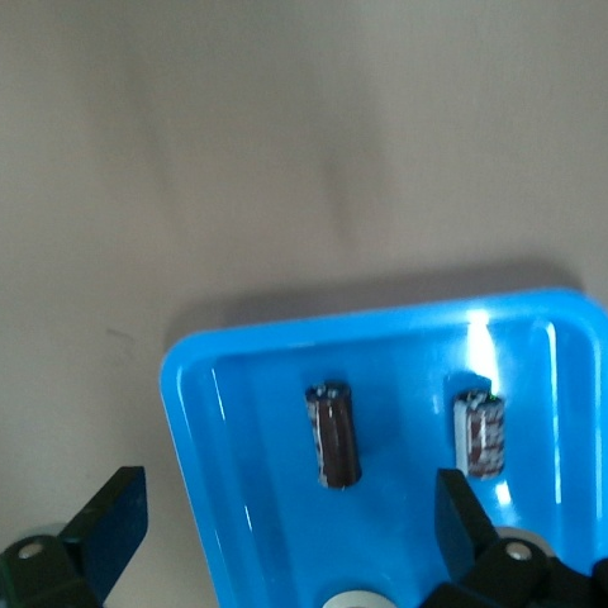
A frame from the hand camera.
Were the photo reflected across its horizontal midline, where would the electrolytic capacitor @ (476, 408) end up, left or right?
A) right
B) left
A
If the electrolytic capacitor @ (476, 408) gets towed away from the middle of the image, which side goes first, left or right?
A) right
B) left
A
